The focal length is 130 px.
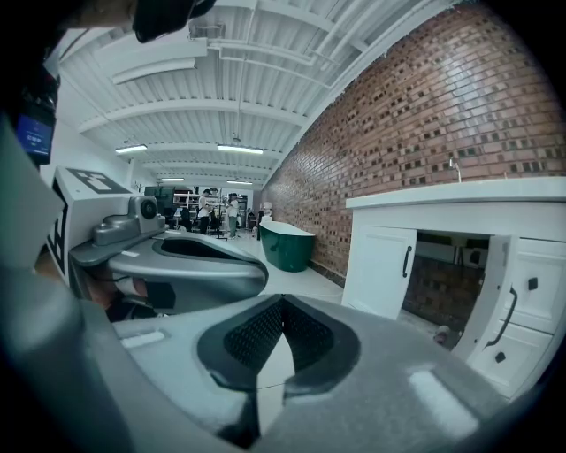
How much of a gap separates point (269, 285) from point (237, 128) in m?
3.22

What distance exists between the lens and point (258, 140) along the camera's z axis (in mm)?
3319

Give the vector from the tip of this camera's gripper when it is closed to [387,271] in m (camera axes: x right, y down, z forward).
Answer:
(0.456, 0.143, 0.374)

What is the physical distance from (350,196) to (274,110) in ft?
7.71

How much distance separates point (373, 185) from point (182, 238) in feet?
4.36

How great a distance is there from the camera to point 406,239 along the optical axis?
414 millimetres

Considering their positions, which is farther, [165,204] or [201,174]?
[201,174]

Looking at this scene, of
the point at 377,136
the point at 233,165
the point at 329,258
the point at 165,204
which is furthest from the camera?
the point at 233,165

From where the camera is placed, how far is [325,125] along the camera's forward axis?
5.473ft

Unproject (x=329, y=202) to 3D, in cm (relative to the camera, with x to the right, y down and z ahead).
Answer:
(57.3, -30.4, 163.3)

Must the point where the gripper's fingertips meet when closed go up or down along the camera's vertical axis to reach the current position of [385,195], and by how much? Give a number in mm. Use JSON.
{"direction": "up", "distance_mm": 179}

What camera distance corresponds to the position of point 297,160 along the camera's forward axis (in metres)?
2.63

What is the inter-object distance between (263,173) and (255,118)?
2.94m

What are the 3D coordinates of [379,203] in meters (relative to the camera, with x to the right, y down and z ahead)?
(0.411, -0.095, 0.500)

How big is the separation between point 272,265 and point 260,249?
1067 mm

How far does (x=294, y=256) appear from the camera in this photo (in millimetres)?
1773

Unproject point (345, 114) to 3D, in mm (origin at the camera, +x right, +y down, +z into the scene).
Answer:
(751, -1372, 1278)

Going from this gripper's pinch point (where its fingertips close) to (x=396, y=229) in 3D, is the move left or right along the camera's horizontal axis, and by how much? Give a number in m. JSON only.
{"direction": "right", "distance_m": 0.471}

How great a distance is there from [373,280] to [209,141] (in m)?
4.45

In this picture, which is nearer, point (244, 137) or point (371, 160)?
point (371, 160)

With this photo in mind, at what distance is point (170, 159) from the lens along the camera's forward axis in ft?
12.28

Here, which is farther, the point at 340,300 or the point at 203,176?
the point at 203,176

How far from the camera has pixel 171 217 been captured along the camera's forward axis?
362.3 cm

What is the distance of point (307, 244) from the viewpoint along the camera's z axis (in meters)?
1.83

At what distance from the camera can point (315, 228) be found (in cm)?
192.9

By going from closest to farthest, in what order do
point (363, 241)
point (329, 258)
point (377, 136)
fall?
point (363, 241)
point (377, 136)
point (329, 258)

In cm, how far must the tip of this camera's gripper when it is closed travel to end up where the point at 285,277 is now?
156.9
